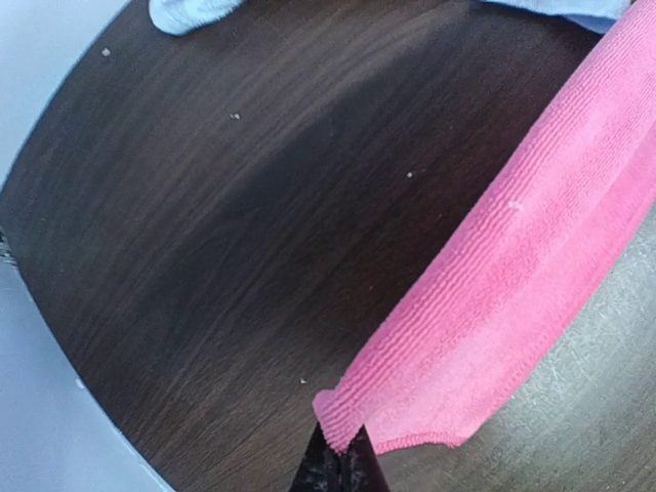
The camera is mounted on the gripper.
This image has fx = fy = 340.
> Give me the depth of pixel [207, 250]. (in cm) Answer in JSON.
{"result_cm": 19.6}
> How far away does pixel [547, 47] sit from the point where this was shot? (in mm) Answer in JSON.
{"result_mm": 169}
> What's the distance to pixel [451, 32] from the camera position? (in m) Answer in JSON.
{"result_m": 0.177}
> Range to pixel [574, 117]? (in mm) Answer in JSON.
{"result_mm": 83}
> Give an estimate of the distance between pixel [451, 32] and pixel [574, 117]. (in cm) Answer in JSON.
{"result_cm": 13.6}
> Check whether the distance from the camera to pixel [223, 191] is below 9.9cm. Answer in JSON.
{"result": false}
